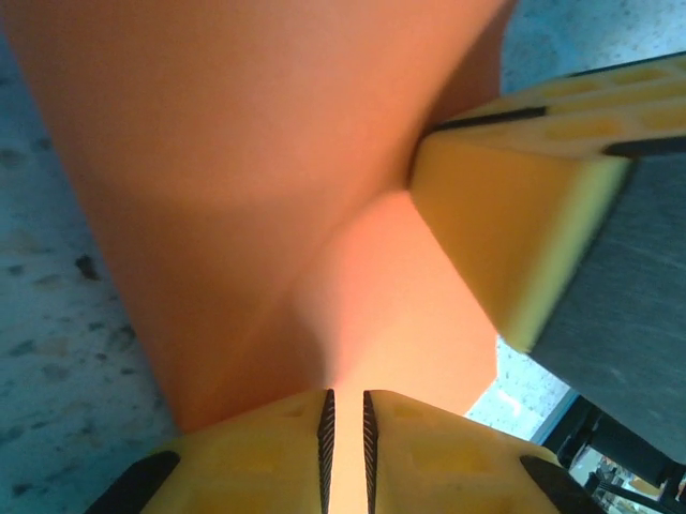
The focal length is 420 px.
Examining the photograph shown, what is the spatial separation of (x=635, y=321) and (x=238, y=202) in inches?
2.25

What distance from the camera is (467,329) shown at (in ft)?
0.444

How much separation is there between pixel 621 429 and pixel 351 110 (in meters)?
0.388

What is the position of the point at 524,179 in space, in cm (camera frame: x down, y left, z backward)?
(-1.1, -2.5, -5.8)

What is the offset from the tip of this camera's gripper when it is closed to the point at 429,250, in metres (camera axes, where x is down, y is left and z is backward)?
(-0.036, -0.020, -0.008)

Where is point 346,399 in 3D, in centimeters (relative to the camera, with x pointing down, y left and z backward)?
(3.5, -0.1, -10.2)

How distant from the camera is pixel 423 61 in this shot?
0.076 meters

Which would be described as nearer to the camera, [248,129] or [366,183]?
[248,129]

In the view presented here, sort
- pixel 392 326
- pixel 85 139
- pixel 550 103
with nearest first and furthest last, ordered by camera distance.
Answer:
1. pixel 85 139
2. pixel 550 103
3. pixel 392 326

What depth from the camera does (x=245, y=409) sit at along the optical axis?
79mm

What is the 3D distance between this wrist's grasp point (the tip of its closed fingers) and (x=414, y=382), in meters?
0.036

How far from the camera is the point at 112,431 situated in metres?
0.063

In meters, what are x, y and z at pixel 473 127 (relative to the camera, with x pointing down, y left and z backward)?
(-0.024, -0.024, -0.077)

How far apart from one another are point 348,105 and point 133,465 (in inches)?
2.53

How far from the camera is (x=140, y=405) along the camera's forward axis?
6.4 centimetres

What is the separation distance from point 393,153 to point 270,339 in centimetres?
4.2

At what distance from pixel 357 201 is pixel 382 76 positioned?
0.86 inches

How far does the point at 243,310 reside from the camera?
0.069 meters

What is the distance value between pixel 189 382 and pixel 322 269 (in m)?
0.030

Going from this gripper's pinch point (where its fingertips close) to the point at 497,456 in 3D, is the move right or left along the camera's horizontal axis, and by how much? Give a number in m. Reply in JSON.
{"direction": "right", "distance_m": 0.022}

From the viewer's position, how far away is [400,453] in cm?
6.4

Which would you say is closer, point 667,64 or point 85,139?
point 85,139

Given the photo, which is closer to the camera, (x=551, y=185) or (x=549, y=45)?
(x=551, y=185)

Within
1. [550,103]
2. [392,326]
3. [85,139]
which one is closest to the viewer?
[85,139]

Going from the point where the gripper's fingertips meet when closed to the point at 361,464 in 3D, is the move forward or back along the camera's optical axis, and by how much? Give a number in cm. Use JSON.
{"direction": "forward", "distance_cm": 2.6}

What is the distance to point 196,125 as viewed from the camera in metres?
0.052

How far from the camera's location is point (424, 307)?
4.33 inches
